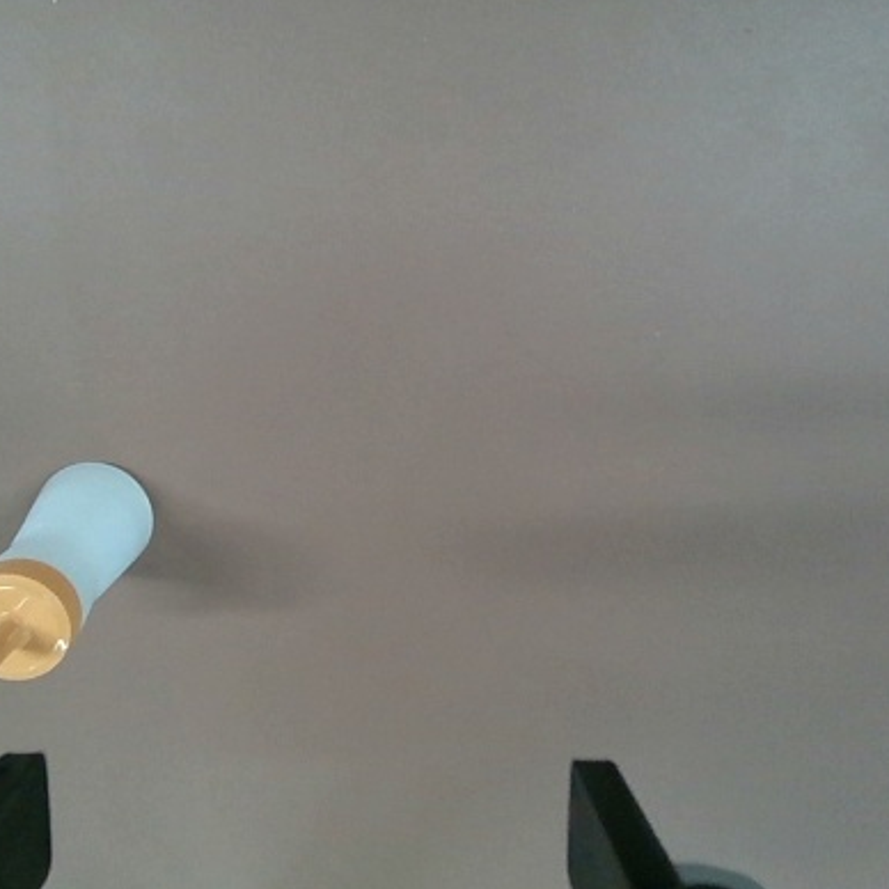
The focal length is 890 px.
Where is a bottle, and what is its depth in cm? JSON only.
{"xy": [85, 530], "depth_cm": 45.6}
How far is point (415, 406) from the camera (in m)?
0.530
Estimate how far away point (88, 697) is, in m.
0.578
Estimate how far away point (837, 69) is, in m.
0.484
